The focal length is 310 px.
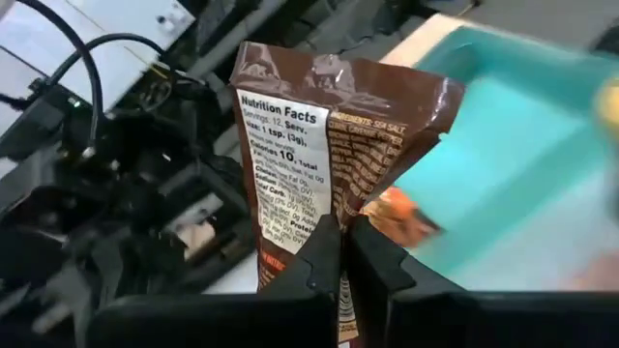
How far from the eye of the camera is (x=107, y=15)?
2.22 meters

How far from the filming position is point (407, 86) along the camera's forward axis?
0.08m

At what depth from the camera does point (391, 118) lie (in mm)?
83

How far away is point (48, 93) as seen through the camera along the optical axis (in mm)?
232

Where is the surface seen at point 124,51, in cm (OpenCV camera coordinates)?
(-138.7, -90.8, 227.3)

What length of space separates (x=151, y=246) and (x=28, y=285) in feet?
0.27

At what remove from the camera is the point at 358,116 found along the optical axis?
86 mm

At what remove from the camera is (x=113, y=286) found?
0.19 metres

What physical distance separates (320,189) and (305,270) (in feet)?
0.13

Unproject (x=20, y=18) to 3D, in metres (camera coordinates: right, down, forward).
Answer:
(-1.997, -1.070, 2.125)

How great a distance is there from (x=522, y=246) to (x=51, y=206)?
33.3 cm

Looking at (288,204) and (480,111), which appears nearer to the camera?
(288,204)

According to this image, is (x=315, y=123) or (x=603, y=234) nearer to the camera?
(x=315, y=123)

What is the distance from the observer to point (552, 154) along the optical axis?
0.861ft

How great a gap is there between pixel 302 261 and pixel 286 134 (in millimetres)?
43

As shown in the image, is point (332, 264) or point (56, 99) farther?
point (56, 99)

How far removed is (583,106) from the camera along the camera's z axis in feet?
0.86

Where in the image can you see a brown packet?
[329,145]
